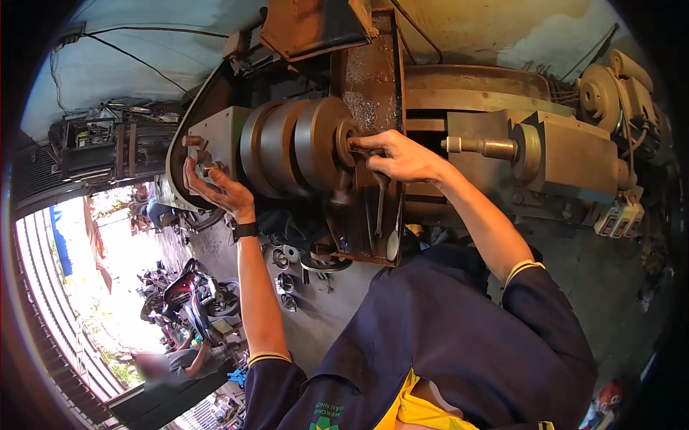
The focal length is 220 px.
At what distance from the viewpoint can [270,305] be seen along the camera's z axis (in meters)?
0.344

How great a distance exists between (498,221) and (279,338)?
0.394 metres

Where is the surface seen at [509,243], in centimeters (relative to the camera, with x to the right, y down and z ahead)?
(23.1, 3.8, 24.9)

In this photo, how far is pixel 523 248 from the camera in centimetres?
24.8

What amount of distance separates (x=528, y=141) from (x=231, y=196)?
1.382 ft

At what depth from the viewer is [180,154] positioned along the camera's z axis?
421 mm

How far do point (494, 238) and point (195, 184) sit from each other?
45.8 cm

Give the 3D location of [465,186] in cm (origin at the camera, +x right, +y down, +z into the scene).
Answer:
(16.5, -4.2, 27.3)

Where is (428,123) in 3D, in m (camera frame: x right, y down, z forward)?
(0.200, -0.230, 0.480)

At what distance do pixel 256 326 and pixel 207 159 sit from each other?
0.332 meters

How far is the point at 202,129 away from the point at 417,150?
1.401ft

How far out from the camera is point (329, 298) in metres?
1.666

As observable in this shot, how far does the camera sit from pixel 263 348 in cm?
30.4

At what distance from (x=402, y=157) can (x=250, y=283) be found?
31.4 cm

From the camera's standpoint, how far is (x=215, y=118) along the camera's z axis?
1.131 feet

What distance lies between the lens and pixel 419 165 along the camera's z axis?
273 millimetres

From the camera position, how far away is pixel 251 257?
0.351 metres

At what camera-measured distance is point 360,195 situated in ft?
1.726
